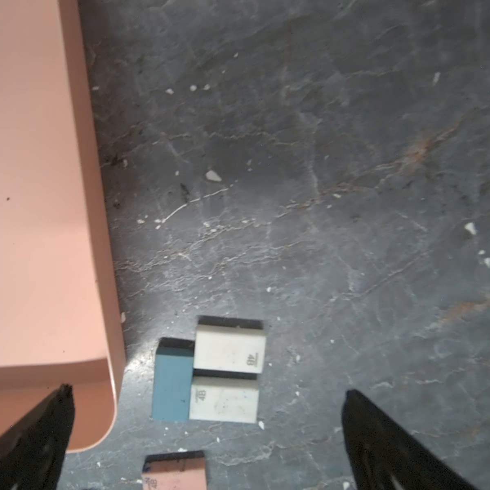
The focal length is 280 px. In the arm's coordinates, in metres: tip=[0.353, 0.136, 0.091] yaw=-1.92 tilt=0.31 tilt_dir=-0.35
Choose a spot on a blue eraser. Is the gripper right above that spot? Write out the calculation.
Blue eraser: at (172, 358)
Going straight down, the gripper lands at: (214, 307)
Gap right in the image ≈ -0.026 m
Gap up in the image ≈ -0.029 m
Image right, in the arm's axes = (cos(yaw), sin(yaw)) = (cos(-1.92), sin(-1.92)) = (-0.342, -0.940)
Image up, in the arm's axes = (-sin(yaw), cos(yaw)) = (0.940, -0.342)
Move = gap right · image right + gap up · image up = -0.026 · (-0.342, -0.940) + (-0.029) · (0.940, -0.342) = (-0.018, 0.034) m
New position = tip + move = (0.353, 0.136) + (-0.018, 0.034) = (0.335, 0.170) m
Length of the move = √((-0.018)² + 0.034²) = 0.038 m
Lined up (within 0.02 m)? 0.038 ≥ 0.02, so no
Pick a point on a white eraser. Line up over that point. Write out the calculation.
White eraser: at (223, 399)
Going straight down, the gripper lands at: (214, 307)
Gap right in the image ≈ 0.008 m
Gap up in the image ≈ -0.056 m
Image right, in the arm's axes = (cos(yaw), sin(yaw)) = (cos(-1.92), sin(-1.92)) = (-0.342, -0.940)
Image up, in the arm's axes = (-sin(yaw), cos(yaw)) = (0.940, -0.342)
Move = gap right · image right + gap up · image up = 0.008 · (-0.342, -0.940) + (-0.056) · (0.940, -0.342) = (-0.055, 0.012) m
New position = tip + move = (0.353, 0.136) + (-0.055, 0.012) = (0.298, 0.148) m
Length of the move = √((-0.055)² + 0.012²) = 0.056 m
Lined up before the move (within 0.02 m)? 0.056 ≥ 0.02, so no
